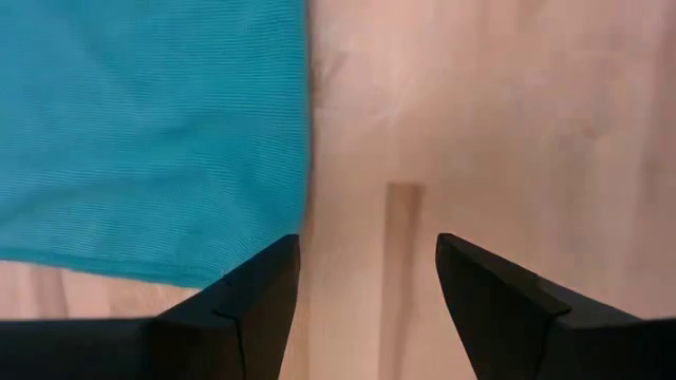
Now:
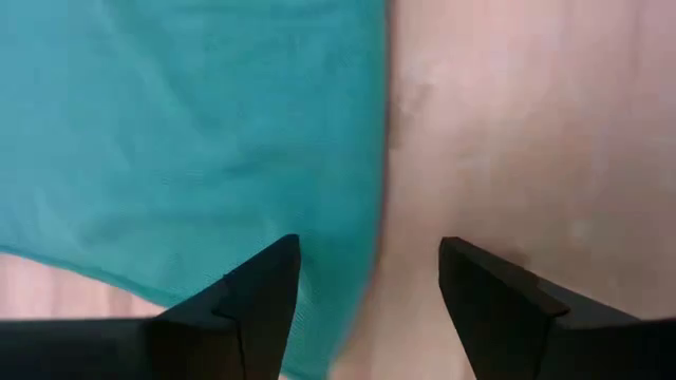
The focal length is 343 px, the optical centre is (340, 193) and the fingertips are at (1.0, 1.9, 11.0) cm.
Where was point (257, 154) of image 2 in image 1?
[189, 118]
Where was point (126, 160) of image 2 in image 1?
[52, 130]
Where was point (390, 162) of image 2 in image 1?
[315, 119]
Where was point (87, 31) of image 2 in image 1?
out of view
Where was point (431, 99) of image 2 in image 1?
[343, 66]
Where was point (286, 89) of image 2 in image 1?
[217, 54]
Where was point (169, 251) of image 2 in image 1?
[104, 218]
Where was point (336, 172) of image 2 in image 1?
[269, 129]
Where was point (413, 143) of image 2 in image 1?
[332, 101]
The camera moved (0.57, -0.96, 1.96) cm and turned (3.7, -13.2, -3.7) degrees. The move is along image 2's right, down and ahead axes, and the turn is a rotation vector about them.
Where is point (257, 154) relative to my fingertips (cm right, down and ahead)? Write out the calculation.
In image 1: (189, 118)
Lens distortion: small
Without the rotation = (189, 118) rotated by (-3.7, 13.2, 3.7) degrees = (281, 139)
Disparity in x = 281 − 257 = 24 px
Pixels from centre = 281 − 340 = -59 px
Depth = (focal length × move right − pixels from centre × move ahead) / disparity = (343 × 0.57 − (-59) × 1.96) / 24 = (195.51 − (-115.64)) / 24 = 311.15 / 24 = 13.0 cm
Right of the camera = (x − centre x) × depth / focal length = (257 − 340) × 13.0 / 343 = -3.1 cm
Down from the camera = (y − centre y) × depth / focal length = (154 − 193) × 13.0 / 343 = -1.5 cm
Offset = (right, down, depth) − fingertips = (-3.1, -1.5, 13.0) − (1.0, 1.9, 11.0) = (-4.1, -3.4, 2.0) cm
Between the fingers? no
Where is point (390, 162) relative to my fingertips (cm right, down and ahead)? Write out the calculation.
In image 1: (315, 119)
Lens distortion: small
Without the rotation = (315, 119) rotated by (-3.7, 13.2, 3.7) degrees = (398, 142)
Disparity in y = 142 − 162 = -20 px
Pixels from centre = 142 − 193 = -51 px
Depth = (focal length × move down − pixels from centre × move ahead) / disparity = (343 × (-0.96) − (-51) × 1.96) / (-20) = (-329.28 − (-99.96)) / (-20) = -229.32 / (-20) = 11.5 cm
Right of the camera = (x − centre x) × depth / focal length = (390 − 340) × 11.5 / 343 = 1.7 cm
Down from the camera = (y − centre y) × depth / focal length = (162 − 193) × 11.5 / 343 = -1.0 cm
Offset = (right, down, depth) − fingertips = (1.7, -1.0, 11.5) − (1.0, 1.9, 11.0) = (0.7, -2.9, 0.5) cm
Between the fingers? no
